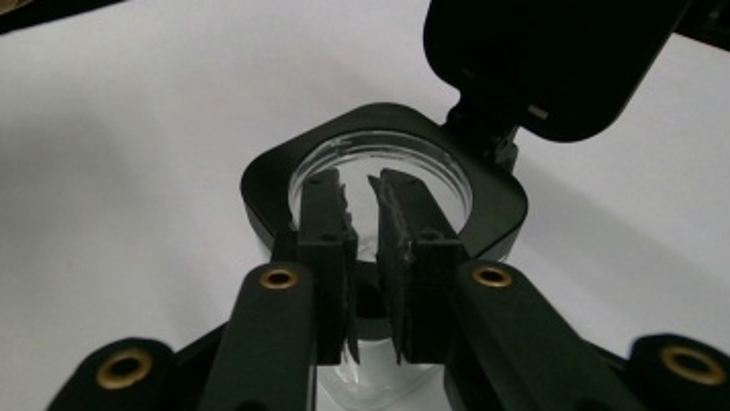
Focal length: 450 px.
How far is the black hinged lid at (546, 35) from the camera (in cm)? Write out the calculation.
Physical span ~ 7.4 cm
Edges: (426, 35), (667, 35)
Span in pixels = 667 - 426 = 241 px
Distance from the camera = focal length * physical span / span in pixels = 450 * 7.4 / 241 = 13.8 cm
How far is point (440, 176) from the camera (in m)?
0.15
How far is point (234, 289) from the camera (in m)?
0.21
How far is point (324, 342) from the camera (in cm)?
7.3
